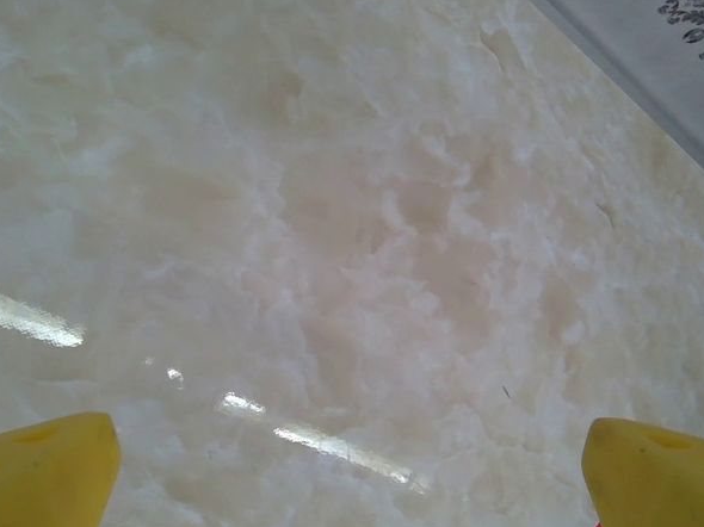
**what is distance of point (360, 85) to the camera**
28.7 cm

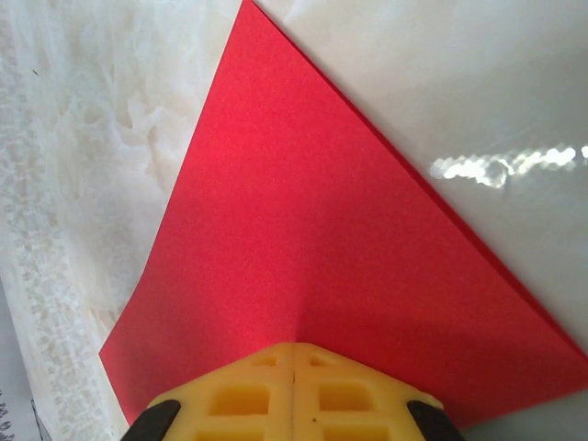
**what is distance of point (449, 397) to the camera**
6.5 cm

